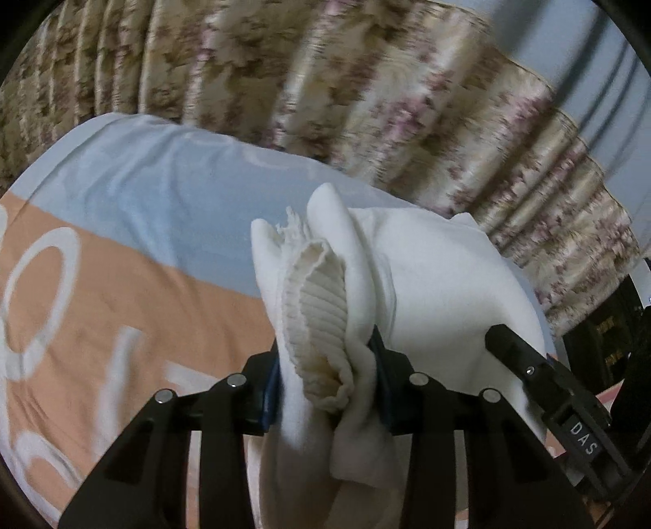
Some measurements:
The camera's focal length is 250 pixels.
The white garment at x=440, y=277 sits 14 centimeters from the camera.
The distance from the camera to the spot at x=297, y=169 is 33 centimeters.
Straight-line distance, the blue-and-orange bed sheet at x=122, y=261 to the spot at x=439, y=369: 25 centimeters.
As far as I can tell, the blue-and-orange bed sheet at x=122, y=261 is 16 centimeters from the camera.
Measured from the camera, the spot at x=484, y=375 is 12 centimeters away.
The distance from the camera to the spot at x=248, y=401 is 7 centimeters.
The segment joining the spot at x=534, y=258 and the white garment at x=440, y=277 has a length of 84 centimeters.
